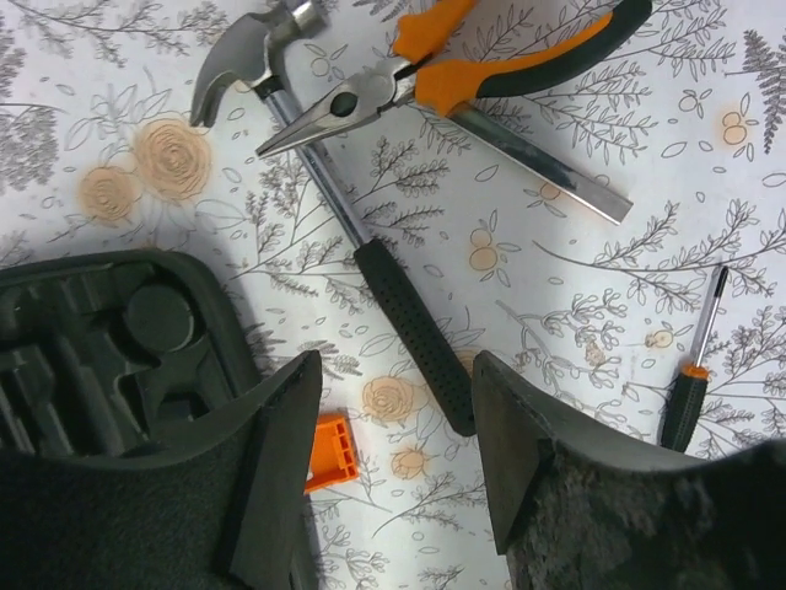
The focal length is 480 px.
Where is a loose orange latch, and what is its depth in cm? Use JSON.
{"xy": [329, 449], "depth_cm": 25.7}
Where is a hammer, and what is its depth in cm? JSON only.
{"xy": [370, 258], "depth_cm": 21.9}
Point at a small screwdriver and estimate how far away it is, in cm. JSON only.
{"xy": [688, 382], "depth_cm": 22.4}
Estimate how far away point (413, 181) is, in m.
0.221
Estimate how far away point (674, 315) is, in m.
0.224
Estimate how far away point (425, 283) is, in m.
0.233
